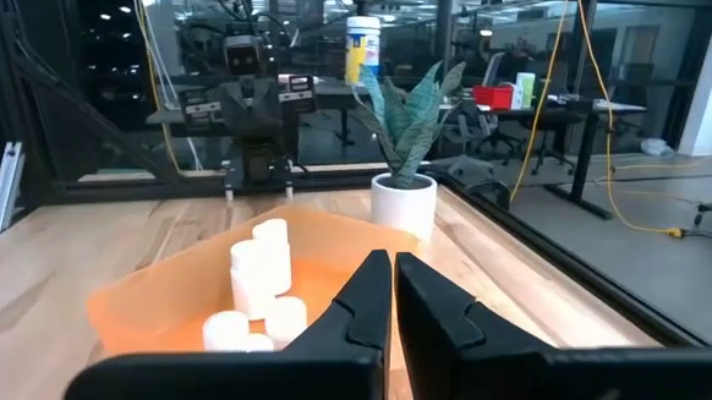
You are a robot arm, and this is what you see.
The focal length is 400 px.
Query: Is the surface at (56, 278) nearer to the camera than the surface at (520, 198), or the other way round?
Result: The surface at (56, 278).
Query: Is the surface at (525, 42) nearer to the camera than the surface at (394, 147), or the other way round?
Result: The surface at (394, 147).
Query: Is the surface at (606, 42) nearer to the camera than the surface at (25, 378), or the other way round?
Result: The surface at (25, 378).
